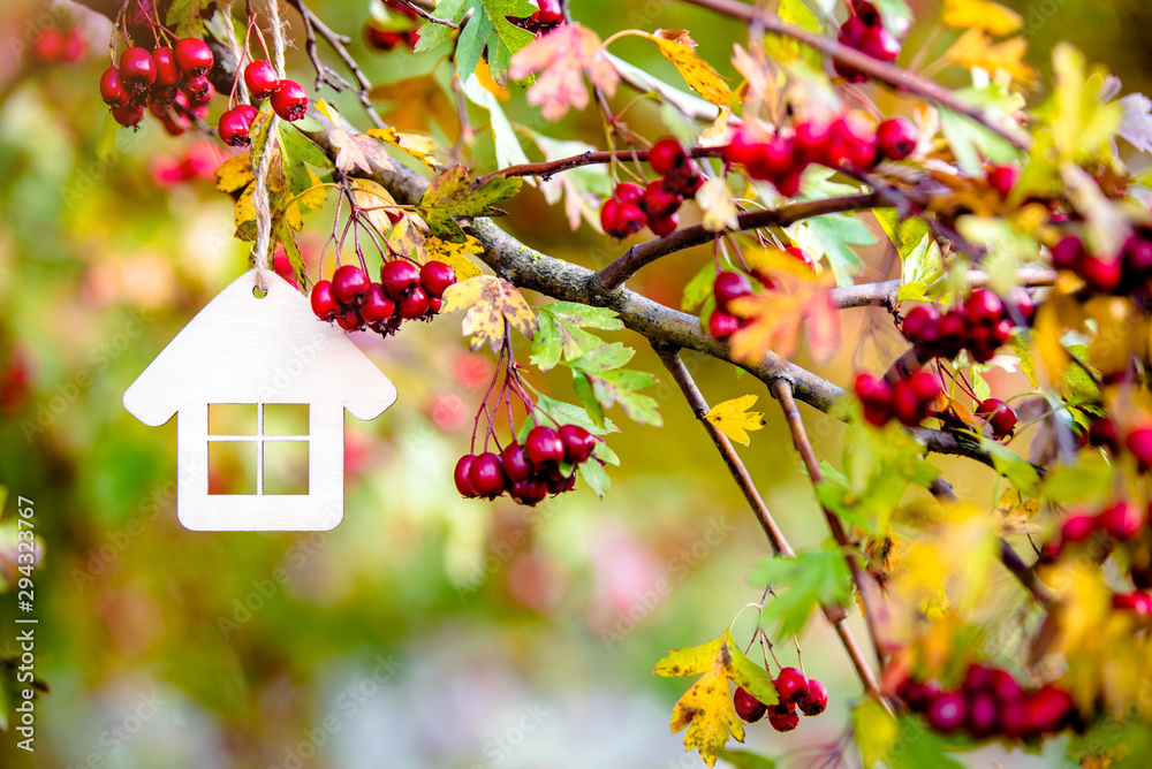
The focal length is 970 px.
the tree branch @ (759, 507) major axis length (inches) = 4.9
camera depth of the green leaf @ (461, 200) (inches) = 11.0
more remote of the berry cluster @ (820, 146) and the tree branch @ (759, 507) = tree branch
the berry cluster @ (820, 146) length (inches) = 1.7
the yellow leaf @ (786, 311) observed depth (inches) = 8.8
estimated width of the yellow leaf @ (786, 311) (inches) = 1.2
